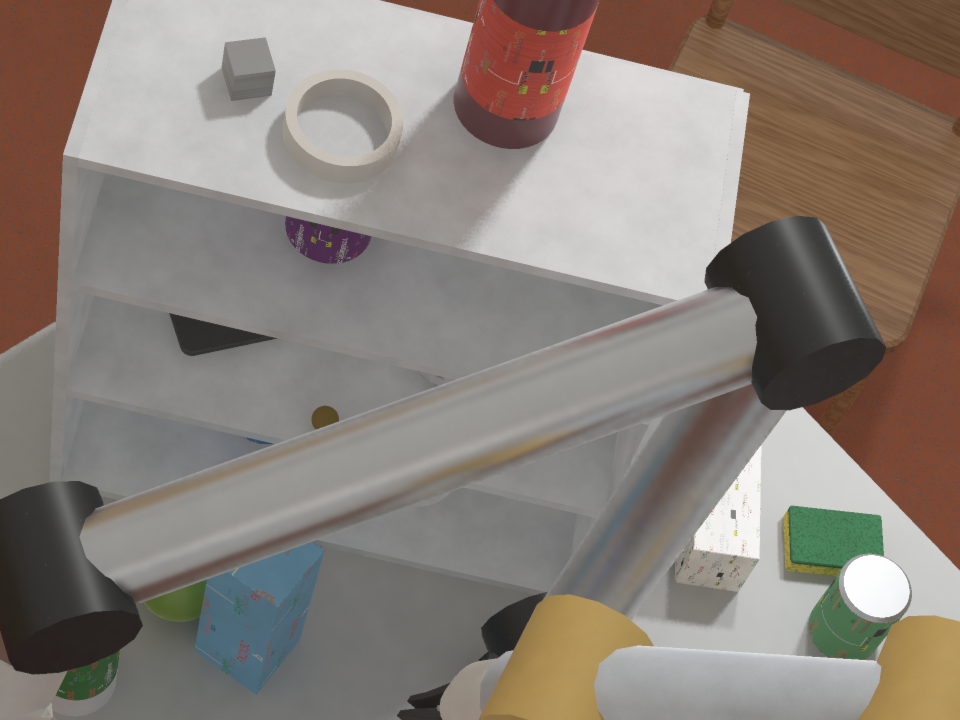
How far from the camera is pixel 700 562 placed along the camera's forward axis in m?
2.34

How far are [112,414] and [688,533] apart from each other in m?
0.71

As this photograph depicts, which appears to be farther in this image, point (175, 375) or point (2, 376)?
point (2, 376)

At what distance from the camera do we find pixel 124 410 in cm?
235.4

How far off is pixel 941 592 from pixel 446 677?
0.53m

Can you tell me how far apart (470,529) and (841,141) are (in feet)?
3.78

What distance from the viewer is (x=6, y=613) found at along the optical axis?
1627 millimetres

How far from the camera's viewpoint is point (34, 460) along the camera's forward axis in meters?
2.32

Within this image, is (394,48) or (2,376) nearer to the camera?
(394,48)

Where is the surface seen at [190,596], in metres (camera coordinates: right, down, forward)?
(-0.272, 0.222, 2.209)

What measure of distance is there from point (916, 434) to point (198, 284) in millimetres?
1842

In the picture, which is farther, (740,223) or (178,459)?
(740,223)

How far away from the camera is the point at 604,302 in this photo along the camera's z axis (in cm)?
207.4

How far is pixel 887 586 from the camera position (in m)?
2.29

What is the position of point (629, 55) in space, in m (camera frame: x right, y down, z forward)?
(0.246, -0.501, 3.876)

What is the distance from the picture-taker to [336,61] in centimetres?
192.2

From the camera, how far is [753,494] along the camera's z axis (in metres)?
2.36
